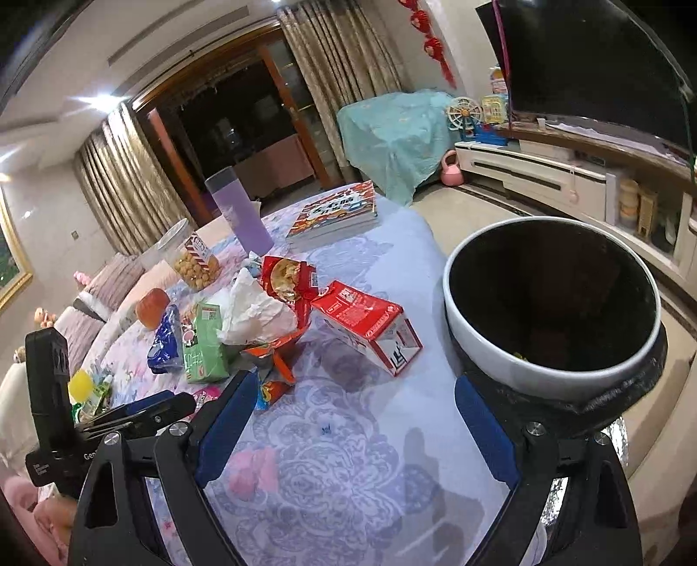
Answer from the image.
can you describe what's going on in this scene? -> it's a living room seen from behind a pair of gripper jaws, with a cluttered table in front. snack packets, crumpled tissue, a box, a tall bottle and some books are spread over it, with a bin beside it. a sofa, patterned curtains and a large screen are around the room.
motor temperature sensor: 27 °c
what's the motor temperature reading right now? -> 27 °c
How far away does the spot at pixel [438, 483] sit from the point where this was shot? In cm, please. Just the number. -> 12
Need depth of the red-and-white carton near [370, 322] from the camera. In cm, please. Just the number. -> 17
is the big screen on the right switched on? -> no, the screen is dark.
What is the true 3D distance from the spot at pixel [477, 210] to the red-and-white carton near [370, 322]? In cm, please. Just the number. -> 149
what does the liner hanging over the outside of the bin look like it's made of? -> it looks like thin black plastic.
